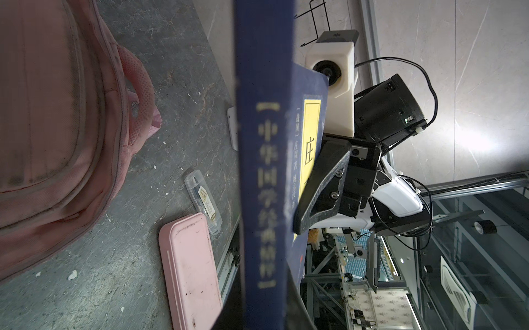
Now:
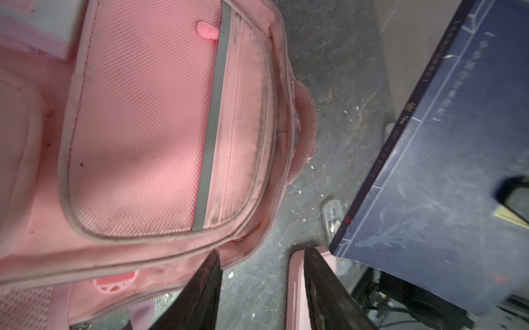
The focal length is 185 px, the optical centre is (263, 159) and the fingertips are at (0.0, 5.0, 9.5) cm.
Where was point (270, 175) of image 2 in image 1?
[105, 137]
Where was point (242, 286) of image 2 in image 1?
[97, 282]
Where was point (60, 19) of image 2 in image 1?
out of view
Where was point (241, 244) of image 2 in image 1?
[78, 219]
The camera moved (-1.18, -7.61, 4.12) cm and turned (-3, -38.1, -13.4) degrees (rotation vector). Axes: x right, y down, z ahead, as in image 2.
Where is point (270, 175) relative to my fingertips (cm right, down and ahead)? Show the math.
Match in image 1: (105, 137)
Lens distortion: small
With the camera's turn undone = (105, 137) rotated by (3, 38.1, 13.4) degrees = (262, 118)
Parallax in y = 118 - 175 = -57 px
Pixels from centre = 118 - 159 = -41 px
Depth = (focal length · move down - pixels from centre · move ahead) / parallax = (185 · (-7.61) - (-41) · 4.12) / (-57) = (-1407.85 - (-168.92)) / (-57) = -1238.93 / (-57) = 21.7 cm
Right of the camera = (x - centre x) · depth / focal length = (270 - 263) · 21.7 / 185 = 0.8 cm
Down from the camera = (y - centre y) · depth / focal length = (175 - 159) · 21.7 / 185 = 1.9 cm
Offset = (right, down, depth) - fingertips = (0.8, 1.9, 21.7) - (0.0, 5.0, 9.5) = (0.8, -3.1, 12.2) cm
Is that point where the fingertips would close? no
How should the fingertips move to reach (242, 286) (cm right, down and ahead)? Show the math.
Match in image 1: (97, 282)
Lens distortion: small
With the camera's turn undone = (97, 282) rotated by (3, 38.1, 13.4) degrees = (237, 220)
Parallax in y = 220 - 286 = -66 px
Pixels from centre = 220 - 159 = 61 px
Depth = (focal length · move down - pixels from centre · move ahead) / parallax = (185 · (-7.61) - 61 · 4.12) / (-66) = (-1407.85 - 251.32) / (-66) = -1659.17 / (-66) = 25.1 cm
Right of the camera ≈ -2.8 cm
Down from the camera ≈ 16.1 cm
Offset = (right, down, depth) - fingertips = (-2.8, 16.1, 25.1) - (0.0, 5.0, 9.5) = (-2.8, 11.1, 15.6) cm
Is that point where the fingertips would close? no
